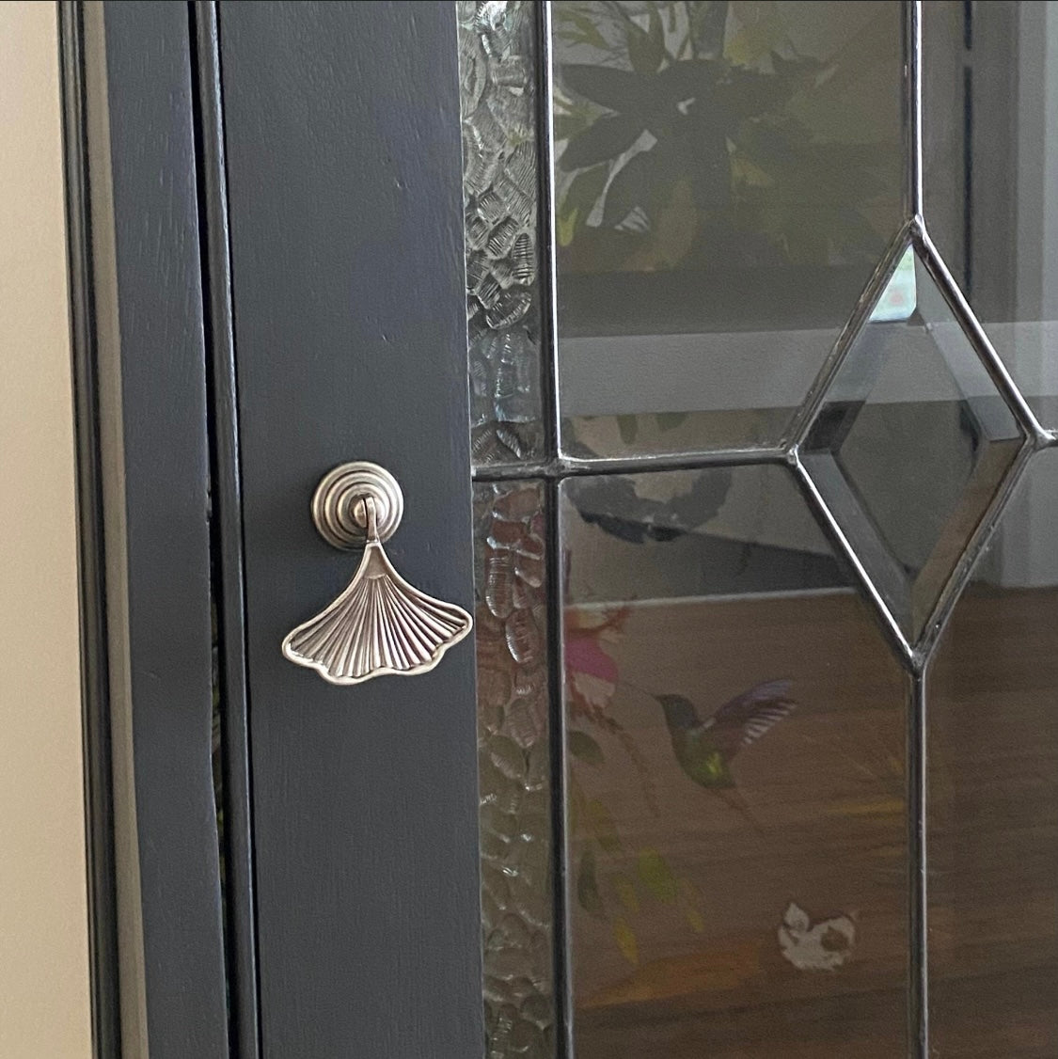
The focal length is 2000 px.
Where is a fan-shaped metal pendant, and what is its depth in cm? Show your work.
Position in the image: (371, 593)
Edges: (353, 464), (383, 673)
Apparent size = √((383 - 353)² + (673 - 464)²) = 211 px
True size ≈ 6.6 cm
Depth = focal length · true size / apparent size = 2000 · 6.6 / 211 = 62.6 cm
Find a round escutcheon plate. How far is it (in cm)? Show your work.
Position in the image: (351, 506)
Edges: (313, 521), (398, 485)
Apparent size = √((398 - 313)² + (521 - 485)²) = 92 px
True size ≈ 2.9 cm
Depth = focal length · true size / apparent size = 2000 · 2.9 / 92 = 63.0 cm
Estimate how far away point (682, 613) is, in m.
0.685
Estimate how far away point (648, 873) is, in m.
0.688
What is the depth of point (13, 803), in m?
0.771
